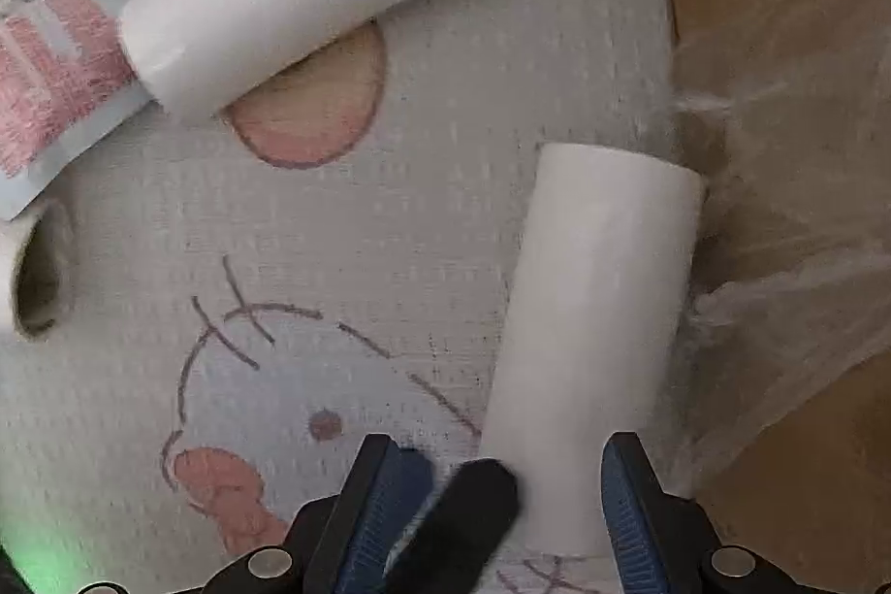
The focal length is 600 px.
What's the white roll at column 599, row 281's width in cm?
4.0 cm.

What's the z-distance of the white roll at column 599, row 281 from the camera in cm?
13.1 cm.

